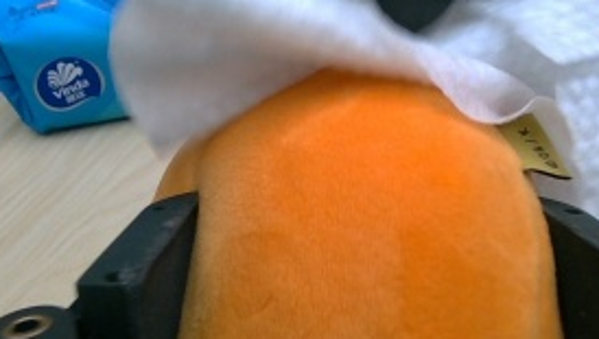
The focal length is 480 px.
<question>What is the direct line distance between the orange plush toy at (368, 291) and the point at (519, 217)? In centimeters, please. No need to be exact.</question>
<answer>3 cm.</answer>
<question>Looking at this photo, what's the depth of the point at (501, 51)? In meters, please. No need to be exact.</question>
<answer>0.10 m.</answer>
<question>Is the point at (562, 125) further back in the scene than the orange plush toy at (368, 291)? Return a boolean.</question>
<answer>True</answer>
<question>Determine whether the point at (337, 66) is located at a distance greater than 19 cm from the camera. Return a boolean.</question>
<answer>False</answer>
